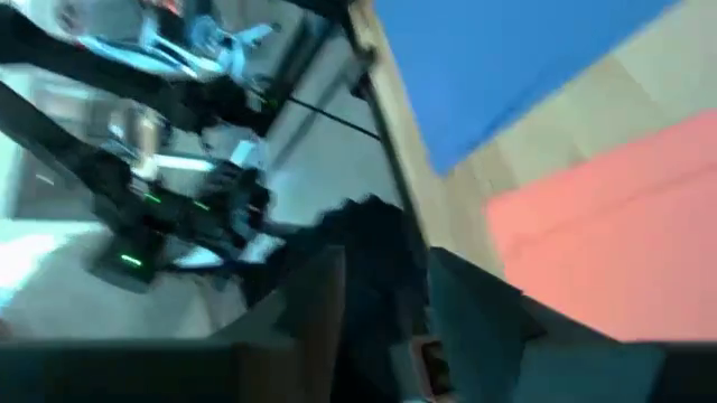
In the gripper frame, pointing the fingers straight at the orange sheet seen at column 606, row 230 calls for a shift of 5.2 in right and 1.3 in down.
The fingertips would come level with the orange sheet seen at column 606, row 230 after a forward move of 3.7 in.
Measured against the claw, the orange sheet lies right.
